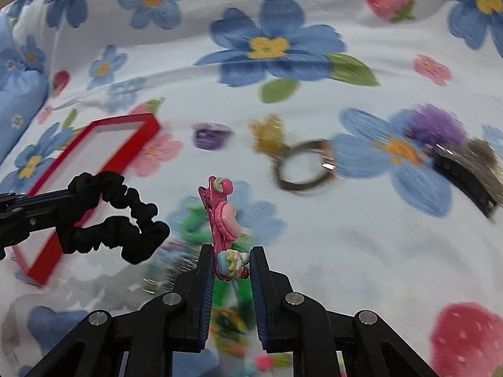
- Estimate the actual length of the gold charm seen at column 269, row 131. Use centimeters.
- 4.2 centimeters.
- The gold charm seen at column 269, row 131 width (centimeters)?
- 3.0 centimeters.
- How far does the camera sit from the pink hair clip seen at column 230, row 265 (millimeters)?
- 114 millimeters.
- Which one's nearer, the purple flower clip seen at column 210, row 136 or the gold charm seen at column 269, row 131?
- The gold charm.
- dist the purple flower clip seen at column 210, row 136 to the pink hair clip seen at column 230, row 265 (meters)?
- 0.207 meters.
